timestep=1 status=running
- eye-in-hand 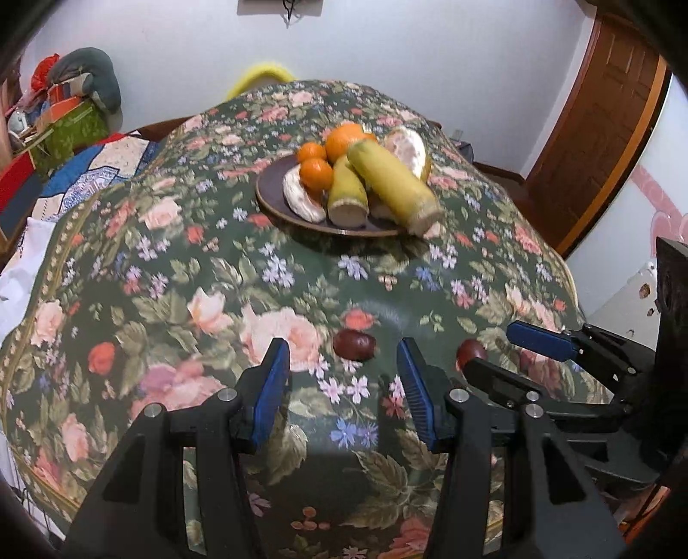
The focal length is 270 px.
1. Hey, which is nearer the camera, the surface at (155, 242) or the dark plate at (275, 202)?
surface at (155, 242)
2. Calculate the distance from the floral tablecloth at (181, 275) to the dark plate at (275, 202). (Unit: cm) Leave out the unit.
10.8
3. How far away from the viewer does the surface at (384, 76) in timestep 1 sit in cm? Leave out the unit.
115.6
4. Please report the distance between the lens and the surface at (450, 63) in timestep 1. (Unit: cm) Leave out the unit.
109.4
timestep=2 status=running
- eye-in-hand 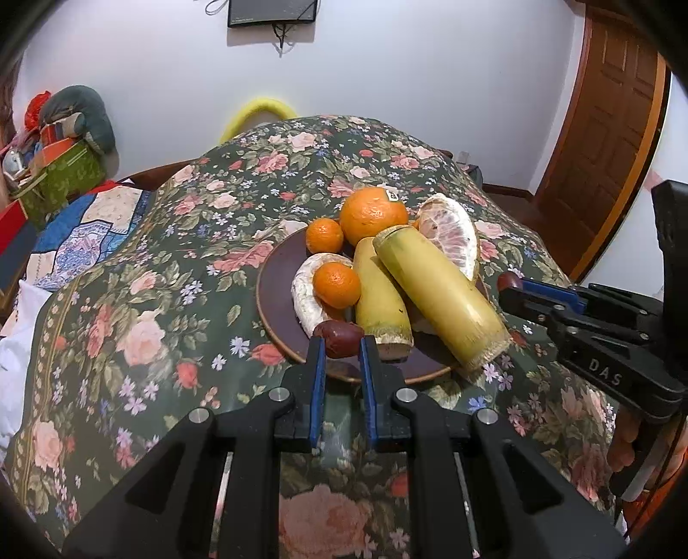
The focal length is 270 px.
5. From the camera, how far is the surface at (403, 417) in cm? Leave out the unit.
7.2
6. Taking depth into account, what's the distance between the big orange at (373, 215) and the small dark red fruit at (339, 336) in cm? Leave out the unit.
13.8
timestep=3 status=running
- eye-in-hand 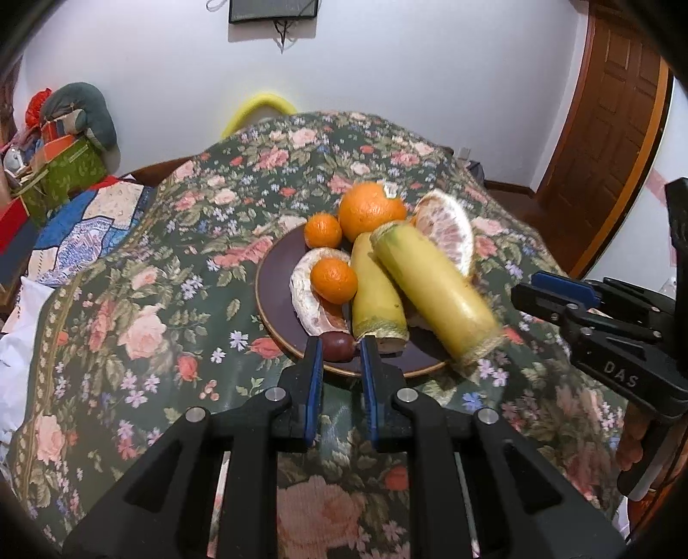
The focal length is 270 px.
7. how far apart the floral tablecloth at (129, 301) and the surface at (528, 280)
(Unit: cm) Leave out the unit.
41.1
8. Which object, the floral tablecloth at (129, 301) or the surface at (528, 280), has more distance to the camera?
surface at (528, 280)
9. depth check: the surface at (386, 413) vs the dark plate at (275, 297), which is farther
dark plate at (275, 297)
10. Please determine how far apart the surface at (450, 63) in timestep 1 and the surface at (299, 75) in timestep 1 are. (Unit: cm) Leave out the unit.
88.9
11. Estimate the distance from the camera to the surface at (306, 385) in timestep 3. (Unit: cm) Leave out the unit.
8.1
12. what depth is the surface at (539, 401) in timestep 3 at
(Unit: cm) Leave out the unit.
14.9
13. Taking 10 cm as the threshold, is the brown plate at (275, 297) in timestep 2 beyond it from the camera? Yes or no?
yes
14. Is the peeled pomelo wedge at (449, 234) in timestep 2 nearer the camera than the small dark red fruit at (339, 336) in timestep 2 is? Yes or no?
no
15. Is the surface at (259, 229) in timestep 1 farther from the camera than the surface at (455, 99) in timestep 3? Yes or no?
no
